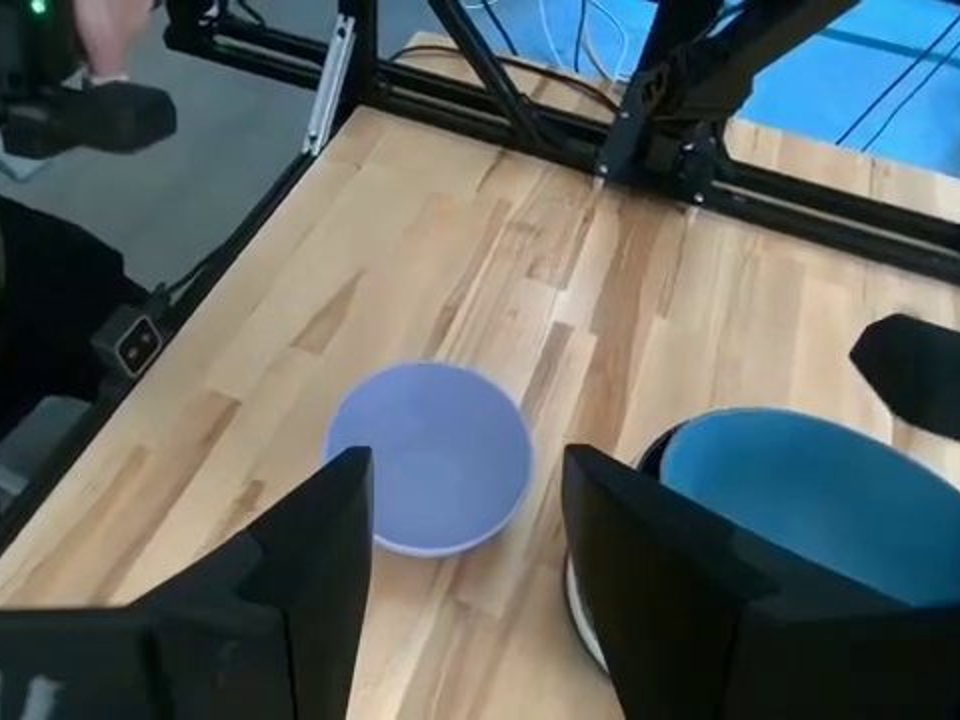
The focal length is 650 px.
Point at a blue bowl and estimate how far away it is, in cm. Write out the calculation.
Position in the image: (439, 427)
Edges: (383, 372), (486, 538)
Size in pixels = sqrt((486 - 383)^2 + (538 - 372)^2) = 195 px
Real size: about 14.5 cm
Distance = focal length * real size / size in pixels = 650 * 14.5 / 195 = 48.3 cm
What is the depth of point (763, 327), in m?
0.63
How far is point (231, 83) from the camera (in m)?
2.25
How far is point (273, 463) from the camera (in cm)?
53.0
